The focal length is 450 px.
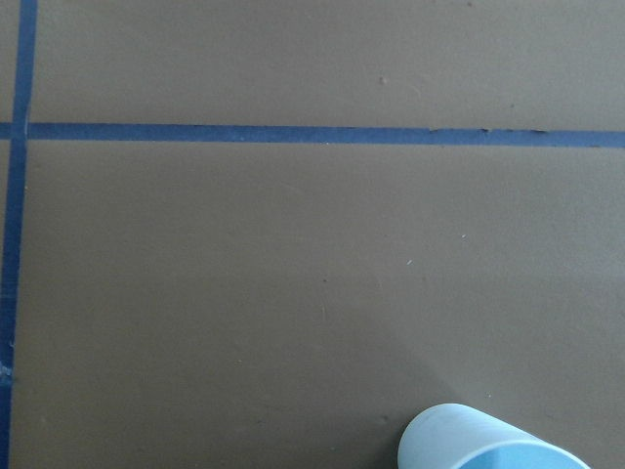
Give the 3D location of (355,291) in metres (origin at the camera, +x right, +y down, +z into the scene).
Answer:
(0.024, 0.031, 0.256)

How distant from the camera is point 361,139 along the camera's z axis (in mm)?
264

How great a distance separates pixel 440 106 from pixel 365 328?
0.136 metres

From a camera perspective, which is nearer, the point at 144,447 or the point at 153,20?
the point at 144,447

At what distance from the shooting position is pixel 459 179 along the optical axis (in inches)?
10.35

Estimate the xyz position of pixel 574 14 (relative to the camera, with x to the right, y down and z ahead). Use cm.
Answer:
(15.8, -13.5, 27.3)

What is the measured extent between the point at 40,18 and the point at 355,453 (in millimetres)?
308

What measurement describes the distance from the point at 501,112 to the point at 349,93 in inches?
3.55

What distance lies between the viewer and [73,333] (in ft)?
0.820

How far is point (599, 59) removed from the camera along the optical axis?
27.1 centimetres

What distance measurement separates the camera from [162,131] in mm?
262

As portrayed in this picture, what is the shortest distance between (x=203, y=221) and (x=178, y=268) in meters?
0.030

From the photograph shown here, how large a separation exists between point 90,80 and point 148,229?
3.71 inches

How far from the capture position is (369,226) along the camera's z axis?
0.259m

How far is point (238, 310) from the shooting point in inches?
9.97

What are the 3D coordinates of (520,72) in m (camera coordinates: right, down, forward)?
(0.123, -0.097, 0.269)

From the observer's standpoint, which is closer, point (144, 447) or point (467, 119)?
point (144, 447)

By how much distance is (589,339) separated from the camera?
25.6 centimetres

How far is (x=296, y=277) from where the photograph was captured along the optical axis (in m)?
0.256

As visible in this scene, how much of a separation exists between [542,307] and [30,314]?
0.286m
